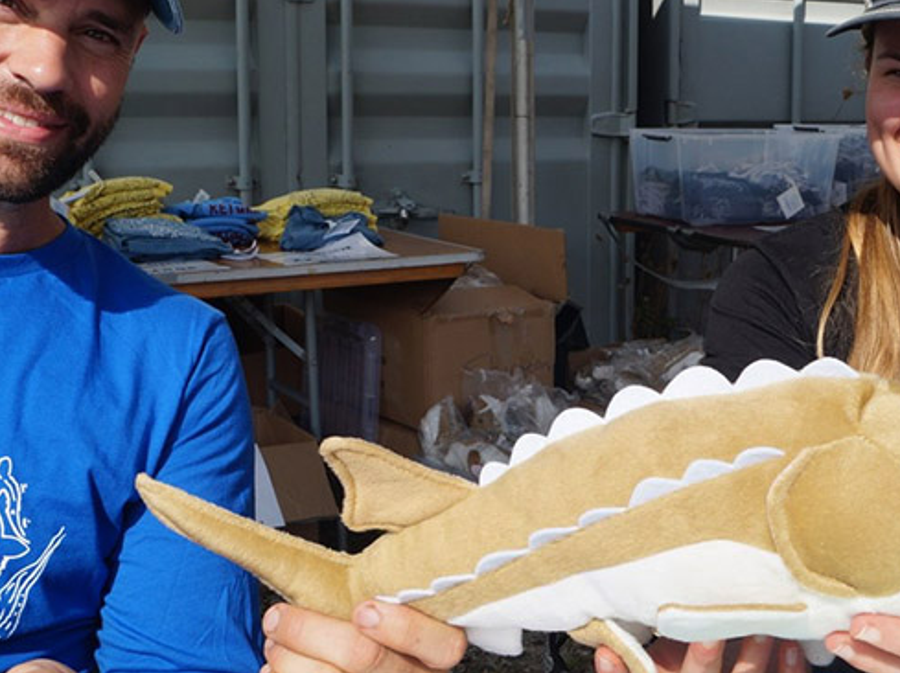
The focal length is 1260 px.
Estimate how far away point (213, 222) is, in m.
3.74
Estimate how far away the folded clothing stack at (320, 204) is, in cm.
393.2
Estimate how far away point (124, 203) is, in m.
3.65
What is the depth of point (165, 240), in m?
3.47
